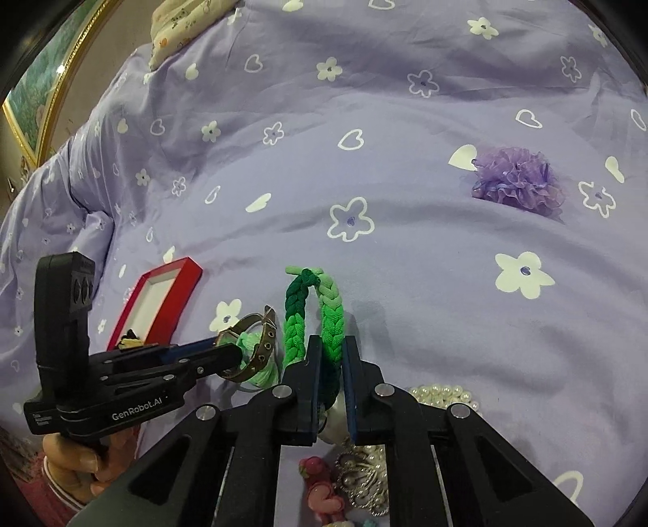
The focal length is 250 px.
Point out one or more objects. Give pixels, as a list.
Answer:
- braided green band (330, 320)

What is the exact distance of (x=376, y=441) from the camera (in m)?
0.062

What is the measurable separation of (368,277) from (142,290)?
432 millimetres

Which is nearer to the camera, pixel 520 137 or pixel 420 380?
pixel 420 380

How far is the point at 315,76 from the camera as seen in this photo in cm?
29.4

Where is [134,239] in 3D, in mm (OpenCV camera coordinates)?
(-515, -100, 503)

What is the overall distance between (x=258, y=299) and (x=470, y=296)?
16.8 cm

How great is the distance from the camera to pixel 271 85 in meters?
0.319

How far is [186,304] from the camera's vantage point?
0.270 meters

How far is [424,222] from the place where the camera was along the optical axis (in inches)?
6.98

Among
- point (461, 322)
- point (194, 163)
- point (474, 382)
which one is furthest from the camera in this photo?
point (194, 163)

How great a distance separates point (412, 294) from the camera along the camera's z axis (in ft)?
0.501

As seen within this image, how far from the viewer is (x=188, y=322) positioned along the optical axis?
248 mm

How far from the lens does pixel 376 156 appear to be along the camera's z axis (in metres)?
0.251

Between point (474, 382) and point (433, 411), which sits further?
point (474, 382)

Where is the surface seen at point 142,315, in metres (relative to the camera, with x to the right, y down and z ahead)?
(-0.322, 0.064, 0.337)

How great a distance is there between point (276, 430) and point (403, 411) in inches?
1.50

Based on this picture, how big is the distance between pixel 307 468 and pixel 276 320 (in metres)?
0.114
